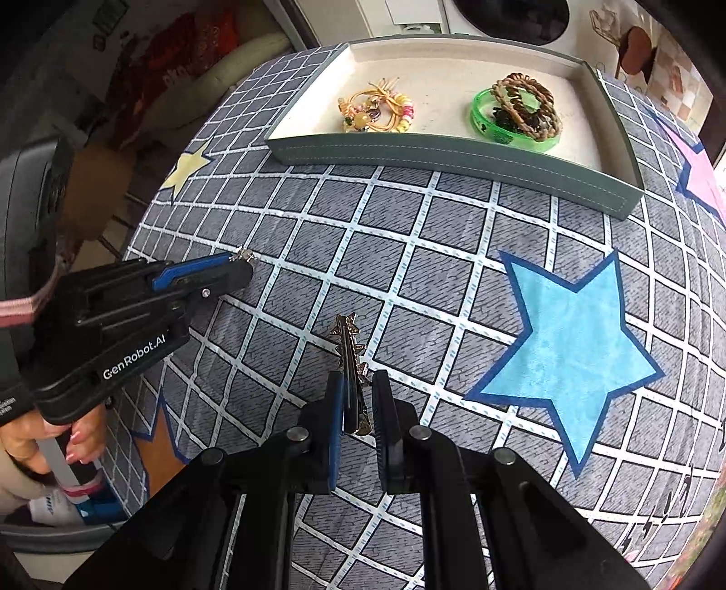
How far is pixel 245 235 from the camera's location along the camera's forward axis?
8.60 inches

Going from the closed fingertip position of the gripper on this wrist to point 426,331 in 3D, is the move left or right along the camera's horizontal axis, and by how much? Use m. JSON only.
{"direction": "right", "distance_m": 0.038}

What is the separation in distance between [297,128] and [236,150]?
101 millimetres

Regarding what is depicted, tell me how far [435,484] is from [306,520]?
5.42 inches

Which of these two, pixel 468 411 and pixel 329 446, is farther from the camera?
pixel 468 411

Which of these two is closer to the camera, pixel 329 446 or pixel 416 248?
pixel 329 446

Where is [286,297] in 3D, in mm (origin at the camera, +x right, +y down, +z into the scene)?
(-47, -8, 187)

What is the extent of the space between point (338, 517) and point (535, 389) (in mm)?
136

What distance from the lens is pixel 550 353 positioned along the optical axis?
0.12 m

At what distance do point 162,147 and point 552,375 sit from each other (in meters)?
1.93

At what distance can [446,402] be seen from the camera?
13.6 cm

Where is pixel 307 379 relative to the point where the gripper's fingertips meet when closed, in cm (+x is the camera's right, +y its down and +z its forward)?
(-3.0, 0.6, 3.6)

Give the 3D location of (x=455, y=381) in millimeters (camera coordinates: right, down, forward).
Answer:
(53, 38, 138)

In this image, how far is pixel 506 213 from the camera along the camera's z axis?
151mm

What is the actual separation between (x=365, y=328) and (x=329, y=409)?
0.08 metres

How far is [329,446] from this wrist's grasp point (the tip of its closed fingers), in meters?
0.06

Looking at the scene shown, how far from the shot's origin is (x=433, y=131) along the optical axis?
183 millimetres

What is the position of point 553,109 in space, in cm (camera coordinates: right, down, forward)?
(14.2, -14.3, 12.1)

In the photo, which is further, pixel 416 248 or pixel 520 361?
pixel 416 248

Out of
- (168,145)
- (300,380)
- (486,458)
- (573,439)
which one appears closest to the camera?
(486,458)

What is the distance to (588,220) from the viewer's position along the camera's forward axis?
13.0 centimetres

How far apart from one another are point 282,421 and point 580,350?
0.603 feet

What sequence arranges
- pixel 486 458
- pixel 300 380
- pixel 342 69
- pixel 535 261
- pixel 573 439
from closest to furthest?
pixel 486 458 → pixel 573 439 → pixel 535 261 → pixel 300 380 → pixel 342 69

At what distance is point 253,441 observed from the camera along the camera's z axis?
0.17 metres

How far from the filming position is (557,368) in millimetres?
120

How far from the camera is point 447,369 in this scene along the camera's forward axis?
141mm

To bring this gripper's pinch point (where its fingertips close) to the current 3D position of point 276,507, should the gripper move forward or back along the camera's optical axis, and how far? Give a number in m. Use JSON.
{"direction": "back", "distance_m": 0.082}
